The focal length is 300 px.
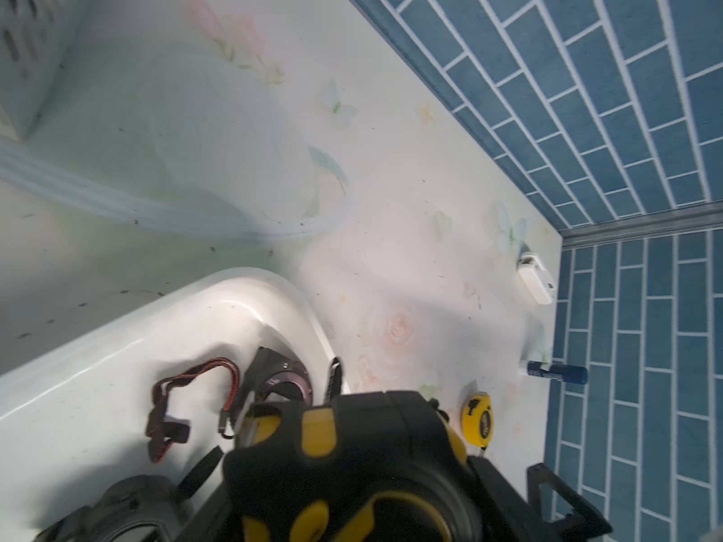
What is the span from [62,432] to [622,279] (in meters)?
0.81

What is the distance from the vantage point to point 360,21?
1.166ft

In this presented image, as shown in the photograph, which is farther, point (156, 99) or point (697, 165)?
point (697, 165)

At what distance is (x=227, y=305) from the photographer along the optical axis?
0.24 metres

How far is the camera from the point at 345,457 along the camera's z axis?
0.07m

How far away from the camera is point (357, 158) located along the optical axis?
0.34 m

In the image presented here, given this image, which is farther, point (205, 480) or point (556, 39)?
point (556, 39)

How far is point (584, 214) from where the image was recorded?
2.113 feet

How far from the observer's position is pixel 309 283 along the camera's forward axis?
0.29 metres

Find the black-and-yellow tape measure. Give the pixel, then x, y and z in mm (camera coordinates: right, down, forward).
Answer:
(346, 469), at (-4, 46, 73)

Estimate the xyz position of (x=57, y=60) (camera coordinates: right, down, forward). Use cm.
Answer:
(-18.5, -12.0, 19.3)

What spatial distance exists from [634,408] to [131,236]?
29.74 inches

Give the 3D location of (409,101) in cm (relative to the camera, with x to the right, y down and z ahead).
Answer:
(6.0, -19.9, 39.6)

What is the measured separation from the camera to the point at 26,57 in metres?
0.17

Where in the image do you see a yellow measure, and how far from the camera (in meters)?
[477, 419], 0.394 meters

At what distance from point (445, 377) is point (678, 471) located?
42.4 cm

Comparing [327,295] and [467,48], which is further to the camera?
[467,48]

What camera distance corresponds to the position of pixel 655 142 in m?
0.46

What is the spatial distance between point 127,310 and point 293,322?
0.11m
